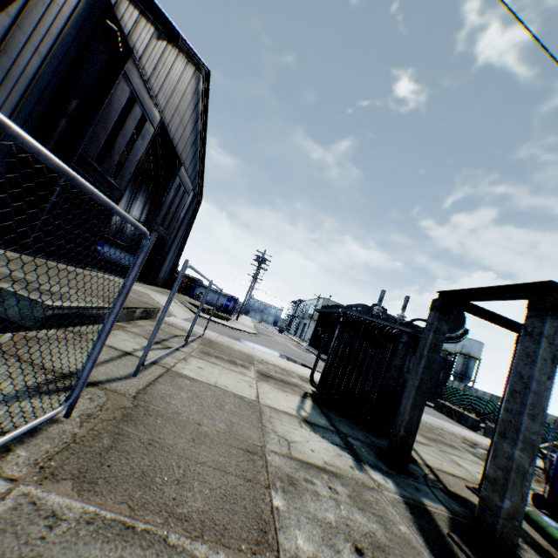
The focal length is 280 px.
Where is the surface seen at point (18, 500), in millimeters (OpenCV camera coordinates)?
(-1780, 1518, 1908)

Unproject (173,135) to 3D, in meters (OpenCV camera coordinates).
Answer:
(-7.70, -10.51, 20.44)

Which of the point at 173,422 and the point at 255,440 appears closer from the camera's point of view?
the point at 173,422

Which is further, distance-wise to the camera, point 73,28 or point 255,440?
point 73,28

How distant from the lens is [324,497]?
342cm

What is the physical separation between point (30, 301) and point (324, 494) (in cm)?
597

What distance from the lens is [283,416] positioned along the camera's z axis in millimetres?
5832

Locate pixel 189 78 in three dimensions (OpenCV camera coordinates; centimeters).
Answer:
(-622, -1398, 1941)

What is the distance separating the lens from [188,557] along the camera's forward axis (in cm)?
198

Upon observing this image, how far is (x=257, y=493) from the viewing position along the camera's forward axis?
2.98 metres

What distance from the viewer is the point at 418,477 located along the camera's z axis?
539 centimetres

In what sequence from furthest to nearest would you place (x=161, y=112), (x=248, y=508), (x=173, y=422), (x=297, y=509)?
(x=161, y=112) > (x=173, y=422) > (x=297, y=509) > (x=248, y=508)

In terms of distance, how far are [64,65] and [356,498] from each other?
15649 millimetres

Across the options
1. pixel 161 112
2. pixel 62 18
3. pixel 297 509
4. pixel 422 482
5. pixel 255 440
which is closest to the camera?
pixel 297 509

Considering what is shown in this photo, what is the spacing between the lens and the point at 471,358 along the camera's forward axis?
177 ft

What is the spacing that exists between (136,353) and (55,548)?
4.76 m

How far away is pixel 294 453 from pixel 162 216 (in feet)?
76.3

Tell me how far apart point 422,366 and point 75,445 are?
570cm

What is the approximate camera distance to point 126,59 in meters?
13.1

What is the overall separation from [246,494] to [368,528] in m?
1.48

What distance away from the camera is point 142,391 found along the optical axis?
4.34 m

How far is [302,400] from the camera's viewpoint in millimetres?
7766

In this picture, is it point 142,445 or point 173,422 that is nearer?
point 142,445
